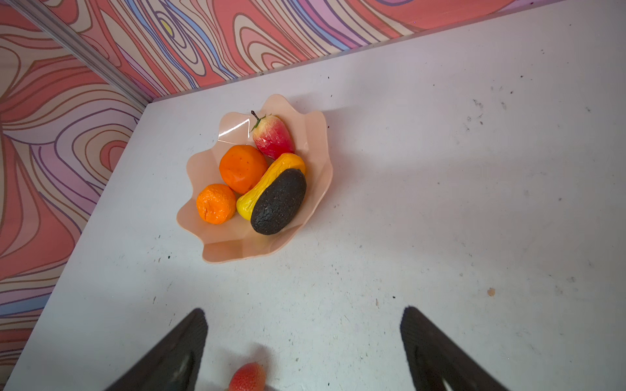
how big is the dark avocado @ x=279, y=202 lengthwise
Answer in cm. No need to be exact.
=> 9cm
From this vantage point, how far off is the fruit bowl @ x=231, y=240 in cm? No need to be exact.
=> 32cm
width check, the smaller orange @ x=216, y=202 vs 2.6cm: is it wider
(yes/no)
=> yes
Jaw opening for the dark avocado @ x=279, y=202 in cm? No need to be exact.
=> 5cm
